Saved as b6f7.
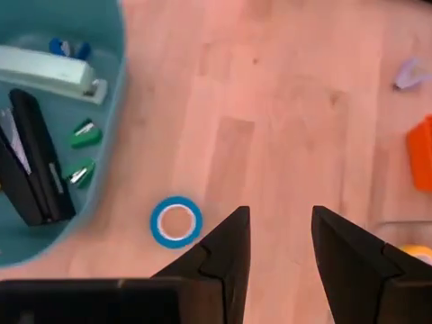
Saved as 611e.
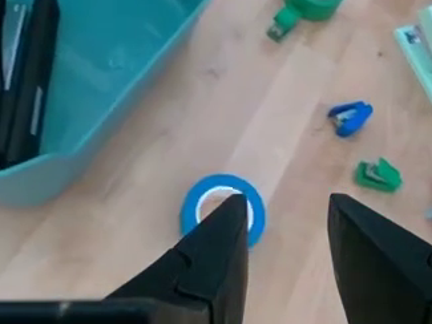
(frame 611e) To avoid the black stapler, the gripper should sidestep right.
